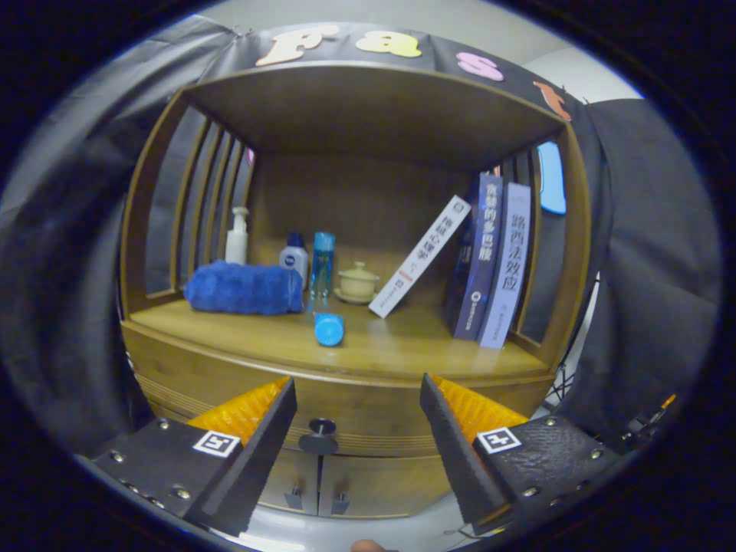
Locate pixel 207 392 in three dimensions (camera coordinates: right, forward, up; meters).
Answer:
(-0.174, 0.202, -0.143)

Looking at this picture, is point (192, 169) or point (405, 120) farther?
point (405, 120)

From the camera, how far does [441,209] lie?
0.557 meters

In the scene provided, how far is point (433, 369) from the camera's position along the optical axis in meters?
0.233

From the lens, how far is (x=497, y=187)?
0.993 ft

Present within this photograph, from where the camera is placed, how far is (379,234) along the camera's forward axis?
563 mm

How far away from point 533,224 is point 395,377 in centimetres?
31.4

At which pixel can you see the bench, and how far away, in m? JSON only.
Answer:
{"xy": [401, 349], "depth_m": 0.282}

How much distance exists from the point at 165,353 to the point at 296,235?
0.377m

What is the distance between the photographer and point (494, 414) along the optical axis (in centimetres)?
8.6

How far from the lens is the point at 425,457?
21.3cm

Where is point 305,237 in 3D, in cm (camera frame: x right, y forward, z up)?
(-14.3, 56.1, 10.3)

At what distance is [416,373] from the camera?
0.224m

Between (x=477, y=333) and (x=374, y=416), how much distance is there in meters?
0.197

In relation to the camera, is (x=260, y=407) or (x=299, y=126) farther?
(x=299, y=126)

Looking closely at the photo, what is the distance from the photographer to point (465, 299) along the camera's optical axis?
32.8 cm

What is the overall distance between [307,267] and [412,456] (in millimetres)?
444

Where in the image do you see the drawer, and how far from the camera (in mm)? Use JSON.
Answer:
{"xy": [355, 418], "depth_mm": 207}

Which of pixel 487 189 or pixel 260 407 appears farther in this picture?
pixel 487 189
